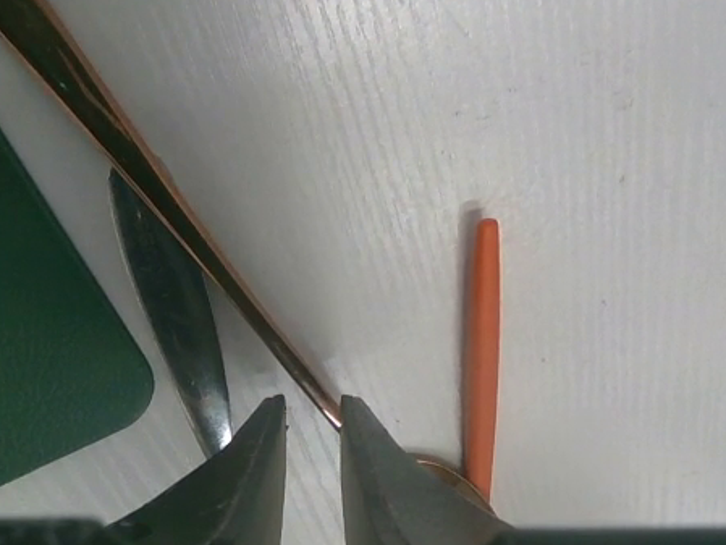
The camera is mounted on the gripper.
Camera distance of the silver fork located at (178,304)? I need it in m.
Answer:
0.141 m
How far forward must the end effector still travel before its fingertips draw level with the copper-coloured spoon located at (122,135)? I need it in m.
Answer:
0.026 m
what depth is the orange handle located at (484,345) at
I need it in m.
Answer:
0.158 m
The gripper needs to line up with the silver fork located at (178,304); what side-to-side move does that take? I need it in m.
Answer:
left 0.030 m
